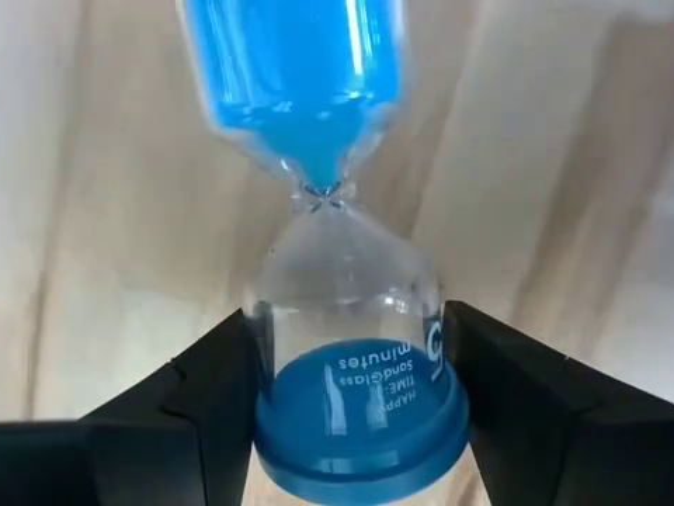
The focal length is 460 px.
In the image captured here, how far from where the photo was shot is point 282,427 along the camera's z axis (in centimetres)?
8.4

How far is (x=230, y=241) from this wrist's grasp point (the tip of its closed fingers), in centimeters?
4.2

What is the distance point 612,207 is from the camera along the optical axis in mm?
119

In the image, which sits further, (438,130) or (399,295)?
(438,130)

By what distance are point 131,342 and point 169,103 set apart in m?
0.067

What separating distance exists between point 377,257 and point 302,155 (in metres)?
0.024

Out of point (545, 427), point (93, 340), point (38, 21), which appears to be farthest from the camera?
point (93, 340)

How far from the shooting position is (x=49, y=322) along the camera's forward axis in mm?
128

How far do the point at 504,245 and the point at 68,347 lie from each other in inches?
4.95

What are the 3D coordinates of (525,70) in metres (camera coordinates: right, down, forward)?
(0.045, -0.044, 0.111)

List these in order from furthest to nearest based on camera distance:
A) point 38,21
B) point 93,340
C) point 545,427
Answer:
1. point 93,340
2. point 38,21
3. point 545,427

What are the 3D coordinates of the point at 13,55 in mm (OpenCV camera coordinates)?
(-81, -49, 109)

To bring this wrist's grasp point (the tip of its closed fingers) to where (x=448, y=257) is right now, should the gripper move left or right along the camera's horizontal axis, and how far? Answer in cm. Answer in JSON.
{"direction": "right", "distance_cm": 2.3}

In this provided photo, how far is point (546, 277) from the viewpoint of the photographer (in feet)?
0.406

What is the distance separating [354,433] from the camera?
80 mm

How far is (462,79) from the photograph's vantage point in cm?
11.1

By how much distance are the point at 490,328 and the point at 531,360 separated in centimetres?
1.4

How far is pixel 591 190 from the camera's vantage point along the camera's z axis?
0.387ft

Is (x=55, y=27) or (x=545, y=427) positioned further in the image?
(x=55, y=27)

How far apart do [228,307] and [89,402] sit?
0.177 ft

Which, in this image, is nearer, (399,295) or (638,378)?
(399,295)

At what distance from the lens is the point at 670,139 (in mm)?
115

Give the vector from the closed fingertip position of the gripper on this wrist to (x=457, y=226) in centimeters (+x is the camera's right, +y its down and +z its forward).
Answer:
(2.5, -2.4, 1.1)

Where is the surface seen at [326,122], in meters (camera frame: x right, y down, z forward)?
(-0.002, -0.021, 0.075)

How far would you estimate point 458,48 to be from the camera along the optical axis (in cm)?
10.9

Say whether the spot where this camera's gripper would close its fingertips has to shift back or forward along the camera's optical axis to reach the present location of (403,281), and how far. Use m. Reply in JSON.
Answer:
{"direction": "back", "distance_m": 0.022}

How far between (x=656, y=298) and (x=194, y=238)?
4.92 inches
